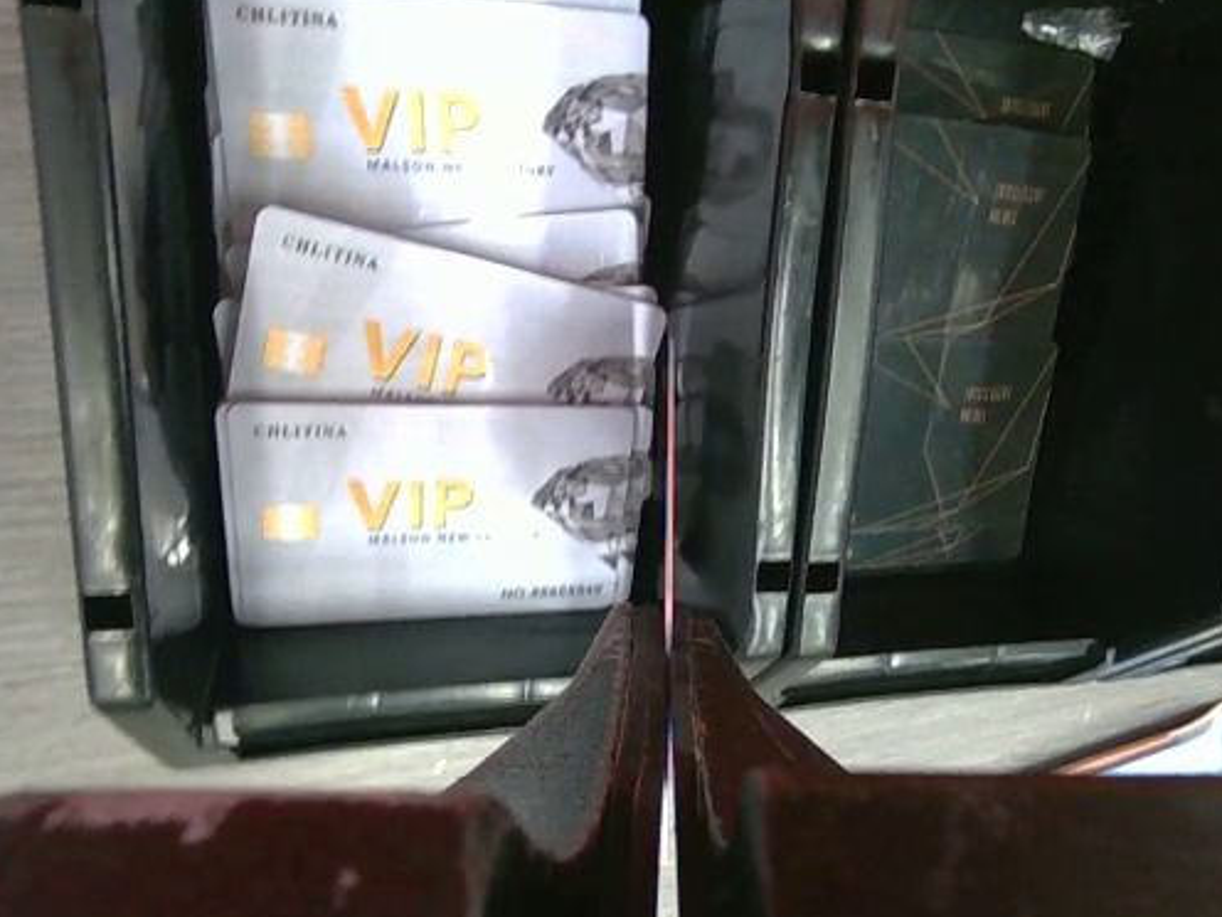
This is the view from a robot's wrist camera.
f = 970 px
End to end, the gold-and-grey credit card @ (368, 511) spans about 9cm.
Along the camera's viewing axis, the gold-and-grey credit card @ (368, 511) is 21cm out.
